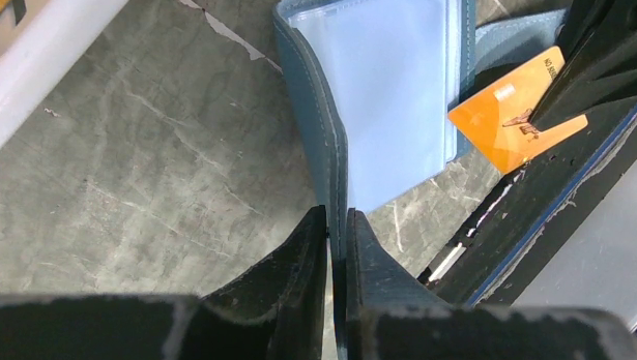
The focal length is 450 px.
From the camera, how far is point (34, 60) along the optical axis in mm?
88

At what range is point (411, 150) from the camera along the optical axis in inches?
7.76

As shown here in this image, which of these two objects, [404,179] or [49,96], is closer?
[49,96]

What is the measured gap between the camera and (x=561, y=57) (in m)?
0.18

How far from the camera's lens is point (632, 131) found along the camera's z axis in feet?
0.96

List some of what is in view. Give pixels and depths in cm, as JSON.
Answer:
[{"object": "sleeves", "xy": [387, 68], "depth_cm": 16.9}]

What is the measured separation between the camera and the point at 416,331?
3.2 cm

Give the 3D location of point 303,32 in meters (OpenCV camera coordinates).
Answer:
(-0.005, -0.050, 0.151)

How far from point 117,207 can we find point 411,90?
0.12m

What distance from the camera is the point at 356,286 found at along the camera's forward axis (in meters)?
0.08

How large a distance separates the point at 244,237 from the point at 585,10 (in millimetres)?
166

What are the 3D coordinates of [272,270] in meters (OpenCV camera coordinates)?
(-0.009, 0.018, 0.093)

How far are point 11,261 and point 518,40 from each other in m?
0.21

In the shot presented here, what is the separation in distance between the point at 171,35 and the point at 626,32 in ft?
0.51

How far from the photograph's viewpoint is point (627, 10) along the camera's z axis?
146 millimetres

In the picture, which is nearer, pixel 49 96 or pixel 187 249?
pixel 49 96

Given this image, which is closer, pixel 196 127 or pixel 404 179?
pixel 196 127

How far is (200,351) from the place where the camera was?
38 millimetres
